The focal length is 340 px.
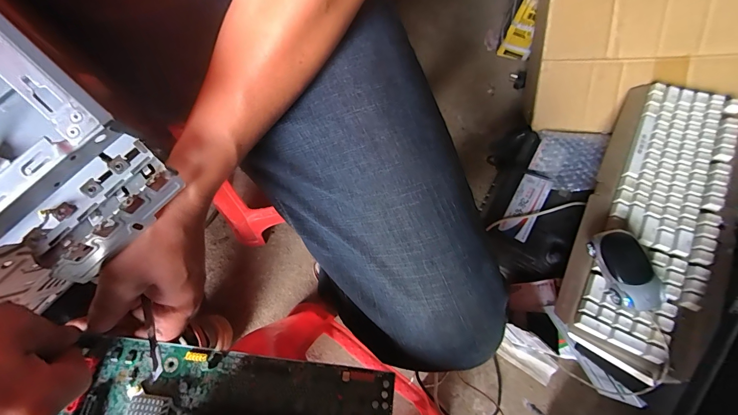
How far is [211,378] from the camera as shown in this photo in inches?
9.73

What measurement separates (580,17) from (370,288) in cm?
59.9

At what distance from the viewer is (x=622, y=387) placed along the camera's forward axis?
44.3 centimetres

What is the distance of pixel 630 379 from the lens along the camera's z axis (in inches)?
16.35

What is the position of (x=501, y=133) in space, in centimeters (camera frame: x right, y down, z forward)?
(32.6, -18.1, 83.0)

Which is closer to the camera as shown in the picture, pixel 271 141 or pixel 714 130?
pixel 271 141

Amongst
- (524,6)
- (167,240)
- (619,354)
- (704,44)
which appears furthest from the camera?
(524,6)

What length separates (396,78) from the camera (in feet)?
0.909

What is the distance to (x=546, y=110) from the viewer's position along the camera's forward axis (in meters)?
0.620

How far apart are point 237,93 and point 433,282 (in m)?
0.195

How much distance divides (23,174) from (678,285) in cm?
62.9

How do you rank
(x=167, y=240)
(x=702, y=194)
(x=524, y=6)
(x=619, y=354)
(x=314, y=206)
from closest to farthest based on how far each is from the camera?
(x=167, y=240), (x=314, y=206), (x=619, y=354), (x=702, y=194), (x=524, y=6)

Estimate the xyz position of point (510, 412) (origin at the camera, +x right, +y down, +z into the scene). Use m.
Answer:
(0.281, 0.405, 0.669)

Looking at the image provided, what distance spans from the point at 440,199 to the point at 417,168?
0.029 m

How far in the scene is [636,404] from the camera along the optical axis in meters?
0.433

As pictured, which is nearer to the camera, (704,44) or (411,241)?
(411,241)

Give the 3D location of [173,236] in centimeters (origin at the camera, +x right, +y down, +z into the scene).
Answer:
(-13.6, 2.0, 23.5)

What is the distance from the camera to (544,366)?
685 millimetres

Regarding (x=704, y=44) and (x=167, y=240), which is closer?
(x=167, y=240)

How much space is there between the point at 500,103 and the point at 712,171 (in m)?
0.488

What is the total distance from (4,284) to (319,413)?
0.224m

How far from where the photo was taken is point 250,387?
9.71 inches

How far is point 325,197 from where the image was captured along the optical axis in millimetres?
289
